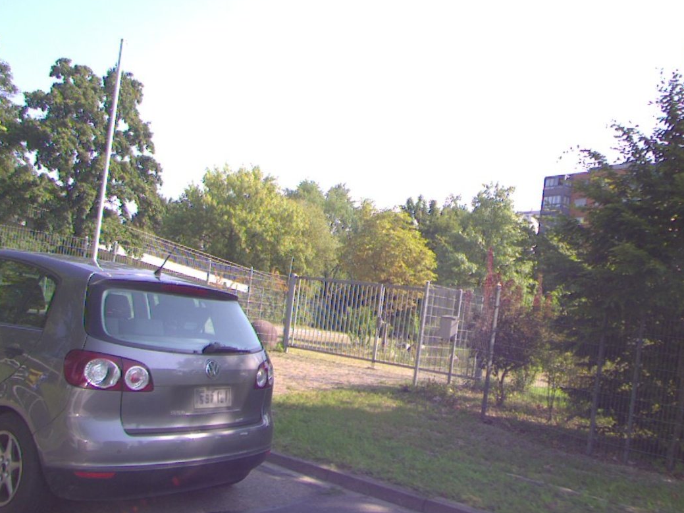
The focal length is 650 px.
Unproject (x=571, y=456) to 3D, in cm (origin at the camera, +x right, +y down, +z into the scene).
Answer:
(285, 239, 764)

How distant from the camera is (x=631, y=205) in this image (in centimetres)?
846

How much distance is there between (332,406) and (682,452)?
481cm

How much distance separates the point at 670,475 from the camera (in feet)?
23.5

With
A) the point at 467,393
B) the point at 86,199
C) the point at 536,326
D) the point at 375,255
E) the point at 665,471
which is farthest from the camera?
the point at 86,199

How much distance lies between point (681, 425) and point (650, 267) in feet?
7.22

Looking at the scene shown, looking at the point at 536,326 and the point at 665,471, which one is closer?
the point at 665,471

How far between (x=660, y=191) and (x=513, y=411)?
17.1 feet

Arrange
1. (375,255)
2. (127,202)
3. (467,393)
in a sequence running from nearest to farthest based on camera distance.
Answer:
(467,393), (375,255), (127,202)

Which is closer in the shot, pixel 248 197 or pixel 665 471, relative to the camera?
pixel 665 471

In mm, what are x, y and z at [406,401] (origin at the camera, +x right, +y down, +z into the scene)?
(1089, 2346, 10759)

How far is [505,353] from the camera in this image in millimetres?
10947

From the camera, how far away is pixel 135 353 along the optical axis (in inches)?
143

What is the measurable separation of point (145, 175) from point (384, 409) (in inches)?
1270

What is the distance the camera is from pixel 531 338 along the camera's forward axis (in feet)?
36.6

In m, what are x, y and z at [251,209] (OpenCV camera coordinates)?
(-6.80, -3.40, 52.68)

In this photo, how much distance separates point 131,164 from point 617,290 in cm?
3181

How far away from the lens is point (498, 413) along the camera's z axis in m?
11.4

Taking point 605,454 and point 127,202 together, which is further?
point 127,202

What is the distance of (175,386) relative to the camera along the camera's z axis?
3.61 metres

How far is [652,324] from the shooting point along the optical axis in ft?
25.7

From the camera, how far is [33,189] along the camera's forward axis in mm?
32521

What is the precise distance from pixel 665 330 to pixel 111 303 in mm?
6599
